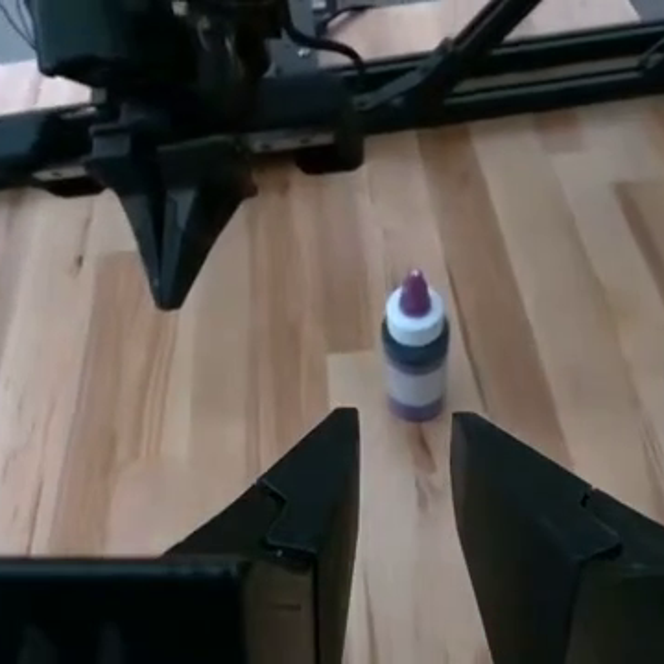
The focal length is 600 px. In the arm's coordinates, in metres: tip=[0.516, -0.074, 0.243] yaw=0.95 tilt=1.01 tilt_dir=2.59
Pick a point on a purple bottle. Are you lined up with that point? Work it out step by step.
Purple bottle: pixel (410, 351)
Where the gripper would land if lowered straight down: (433, 661)
Error right in the image ≈ -0.002 m
Error up in the image ≈ 0.119 m
Image right, in the arm's axes = (cos(yaw), sin(yaw)) = (cos(0.95), sin(0.95)) = (0.582, 0.813)
Image up, in the arm's axes = (-sin(yaw), cos(yaw)) = (-0.813, 0.582)
Move = error right * image right + error up * image up = -0.002 * (0.582, 0.813) + 0.119 * (-0.813, 0.582) = (-0.098, 0.068) m
Target = tip + move = (0.516, -0.074) + (-0.098, 0.068) = (0.418, -0.006) m
Length of the move = sqrt((-0.098)^2 + 0.068^2) = 0.119 m
Lined up (within 0.02 m)? 0.119 >= 0.02, so no
